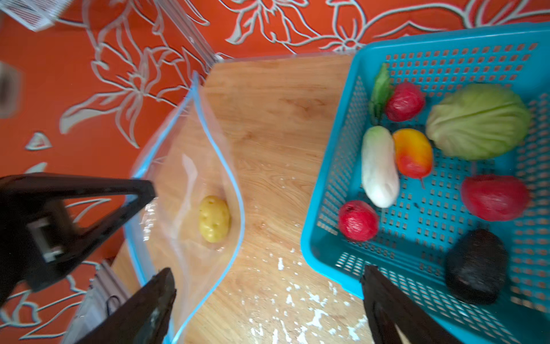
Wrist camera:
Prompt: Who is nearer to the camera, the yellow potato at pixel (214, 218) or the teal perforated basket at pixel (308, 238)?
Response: teal perforated basket

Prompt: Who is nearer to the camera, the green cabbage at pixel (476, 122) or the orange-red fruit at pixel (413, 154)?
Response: green cabbage

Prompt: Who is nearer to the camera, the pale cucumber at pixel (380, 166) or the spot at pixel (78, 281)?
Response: pale cucumber at pixel (380, 166)

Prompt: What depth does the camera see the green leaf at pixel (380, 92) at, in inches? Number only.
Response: 13.0

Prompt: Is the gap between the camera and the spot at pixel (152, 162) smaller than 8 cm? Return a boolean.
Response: False

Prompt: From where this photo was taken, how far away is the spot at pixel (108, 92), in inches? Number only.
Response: 20.7

